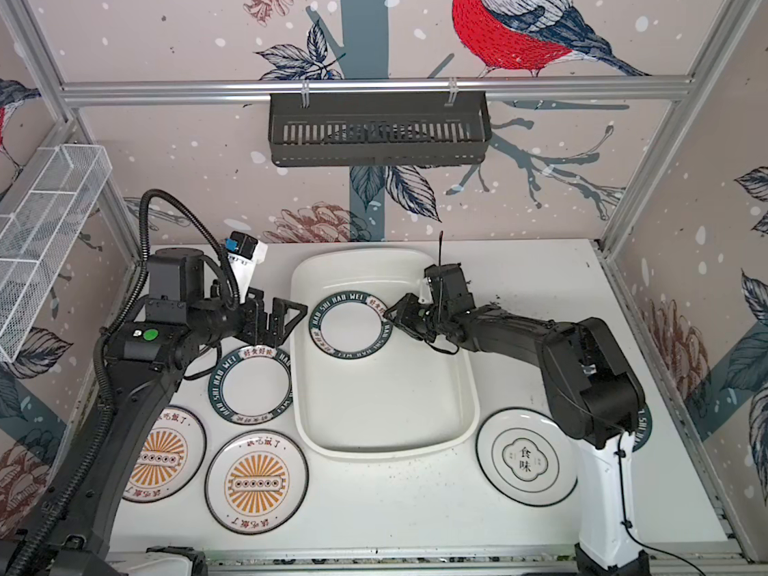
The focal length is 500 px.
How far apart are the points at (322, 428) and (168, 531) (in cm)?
30.5
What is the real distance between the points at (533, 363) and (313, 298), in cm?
58.3
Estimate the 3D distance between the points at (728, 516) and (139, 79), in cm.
132.8
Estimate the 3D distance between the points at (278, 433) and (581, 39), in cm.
91.0
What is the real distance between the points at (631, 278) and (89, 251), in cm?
126.4
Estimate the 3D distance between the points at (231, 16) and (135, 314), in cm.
58.7
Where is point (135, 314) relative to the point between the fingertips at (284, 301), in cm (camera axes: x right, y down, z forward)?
-15.4, 1.1, -18.1
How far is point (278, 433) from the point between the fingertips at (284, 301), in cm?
28.8
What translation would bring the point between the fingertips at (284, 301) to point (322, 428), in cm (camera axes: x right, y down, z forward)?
5.0, 24.1, 15.7
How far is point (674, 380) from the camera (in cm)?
103.4
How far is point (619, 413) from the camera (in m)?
0.582
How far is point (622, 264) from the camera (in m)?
1.244
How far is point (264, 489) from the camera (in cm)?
85.6
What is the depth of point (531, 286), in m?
1.186
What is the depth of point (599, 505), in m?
0.620
